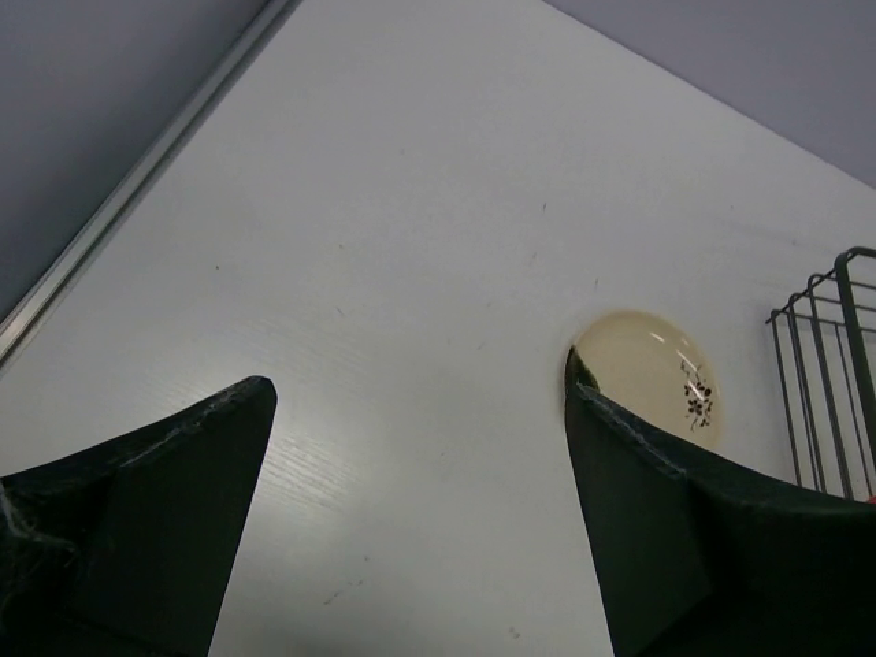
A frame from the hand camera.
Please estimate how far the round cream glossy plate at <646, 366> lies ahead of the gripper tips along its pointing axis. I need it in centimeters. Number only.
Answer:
19.4
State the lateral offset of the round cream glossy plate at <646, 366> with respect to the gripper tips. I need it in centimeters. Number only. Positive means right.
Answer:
18.6
